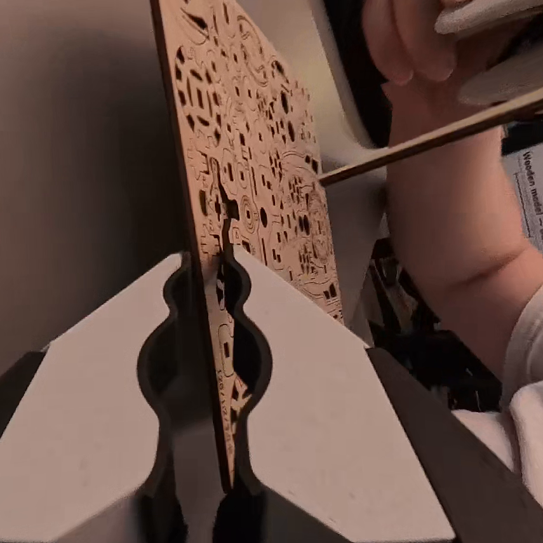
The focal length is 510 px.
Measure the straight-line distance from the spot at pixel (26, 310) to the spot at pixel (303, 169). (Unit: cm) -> approx 14.7 centimetres
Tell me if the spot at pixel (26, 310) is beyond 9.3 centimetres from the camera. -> yes
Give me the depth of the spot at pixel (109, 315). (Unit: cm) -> Roughly 10.1 centimetres.
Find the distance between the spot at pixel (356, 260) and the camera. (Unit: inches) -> The spot at pixel (356, 260) sits about 14.1 inches away.
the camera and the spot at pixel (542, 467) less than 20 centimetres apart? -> no
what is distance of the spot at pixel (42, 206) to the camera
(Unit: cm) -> I'd estimate 14.0 centimetres.
